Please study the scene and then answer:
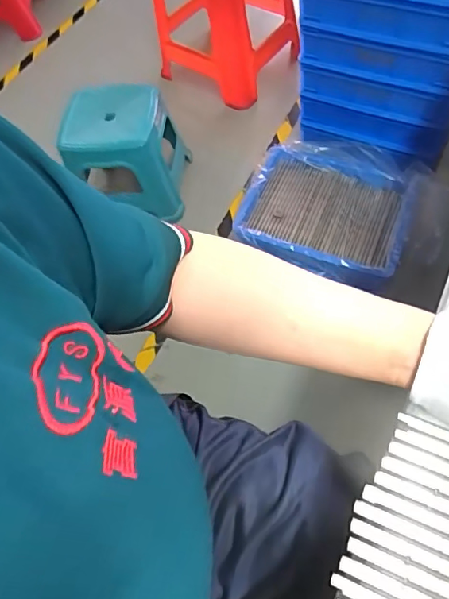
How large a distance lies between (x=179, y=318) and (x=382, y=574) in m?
0.19

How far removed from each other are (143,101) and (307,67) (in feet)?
1.41

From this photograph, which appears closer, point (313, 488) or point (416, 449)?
point (416, 449)

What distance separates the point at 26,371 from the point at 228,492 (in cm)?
28.7

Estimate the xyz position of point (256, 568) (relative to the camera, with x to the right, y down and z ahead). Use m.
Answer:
(0.032, 0.224, 0.432)

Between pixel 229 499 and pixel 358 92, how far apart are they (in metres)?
1.03

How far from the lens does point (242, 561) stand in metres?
0.43

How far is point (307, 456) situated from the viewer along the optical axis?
0.44 metres

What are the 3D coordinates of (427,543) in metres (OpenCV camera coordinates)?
(0.118, 0.137, 0.278)

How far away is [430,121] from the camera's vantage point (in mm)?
1063

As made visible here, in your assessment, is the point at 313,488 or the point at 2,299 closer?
the point at 2,299

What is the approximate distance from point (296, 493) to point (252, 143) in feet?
5.23

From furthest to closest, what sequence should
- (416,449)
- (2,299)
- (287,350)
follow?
(287,350)
(416,449)
(2,299)

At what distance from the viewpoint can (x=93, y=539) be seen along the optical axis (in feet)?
0.61

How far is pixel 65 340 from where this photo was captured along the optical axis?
20.9 cm

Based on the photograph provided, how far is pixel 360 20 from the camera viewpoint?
967mm

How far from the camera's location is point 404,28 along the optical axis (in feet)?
3.02

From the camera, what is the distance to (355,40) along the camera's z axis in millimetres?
1012

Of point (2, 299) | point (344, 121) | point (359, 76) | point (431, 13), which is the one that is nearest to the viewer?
point (2, 299)

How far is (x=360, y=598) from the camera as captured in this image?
0.892 ft

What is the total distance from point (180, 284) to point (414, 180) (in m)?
1.01

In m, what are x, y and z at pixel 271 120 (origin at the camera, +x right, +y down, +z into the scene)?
(0.191, -0.696, 1.744)

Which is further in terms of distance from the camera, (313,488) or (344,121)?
(344,121)
